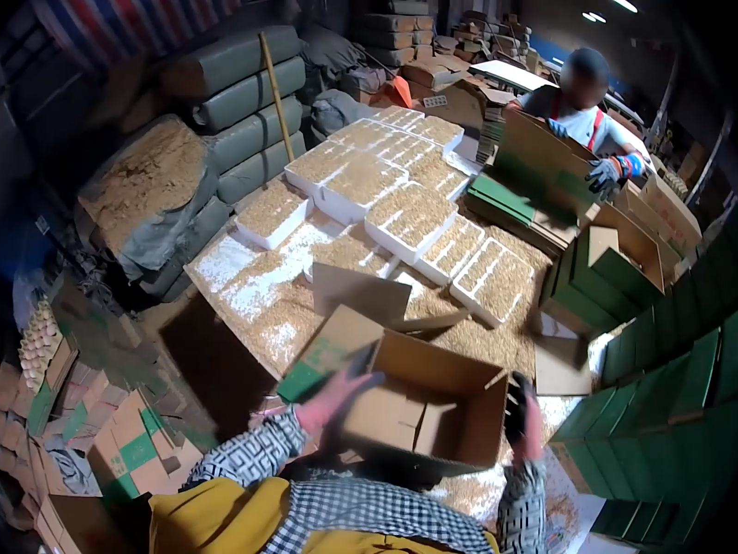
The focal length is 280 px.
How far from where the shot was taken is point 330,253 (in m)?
0.800

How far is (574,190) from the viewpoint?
78.7 cm

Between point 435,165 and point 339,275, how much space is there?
656 mm

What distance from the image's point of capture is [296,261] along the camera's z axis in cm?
87.9

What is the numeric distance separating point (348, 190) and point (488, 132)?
6.104 feet

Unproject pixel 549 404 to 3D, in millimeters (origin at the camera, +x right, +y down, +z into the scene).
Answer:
(523, 354, 627)

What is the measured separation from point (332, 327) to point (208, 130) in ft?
4.235

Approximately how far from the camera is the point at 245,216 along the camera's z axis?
889mm

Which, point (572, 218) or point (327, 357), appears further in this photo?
point (572, 218)

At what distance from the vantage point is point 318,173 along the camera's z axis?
902 mm

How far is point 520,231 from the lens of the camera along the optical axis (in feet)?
2.879

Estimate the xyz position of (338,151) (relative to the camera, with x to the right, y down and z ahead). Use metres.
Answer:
(-0.109, -0.473, 0.983)

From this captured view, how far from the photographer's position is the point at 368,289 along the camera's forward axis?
2.170 ft

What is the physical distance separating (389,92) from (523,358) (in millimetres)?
3460

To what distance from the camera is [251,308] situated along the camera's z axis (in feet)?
2.586

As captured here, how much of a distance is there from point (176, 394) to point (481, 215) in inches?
57.81

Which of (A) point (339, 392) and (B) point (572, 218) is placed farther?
(B) point (572, 218)

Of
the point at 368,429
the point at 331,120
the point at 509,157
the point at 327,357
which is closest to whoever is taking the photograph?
the point at 368,429

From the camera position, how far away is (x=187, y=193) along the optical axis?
109.8 cm

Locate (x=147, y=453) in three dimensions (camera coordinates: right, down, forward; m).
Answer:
(-0.727, 0.587, 0.579)

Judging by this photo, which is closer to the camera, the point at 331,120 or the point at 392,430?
the point at 392,430

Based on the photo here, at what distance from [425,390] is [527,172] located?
0.782 metres

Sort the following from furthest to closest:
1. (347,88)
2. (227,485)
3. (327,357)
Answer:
(347,88), (327,357), (227,485)
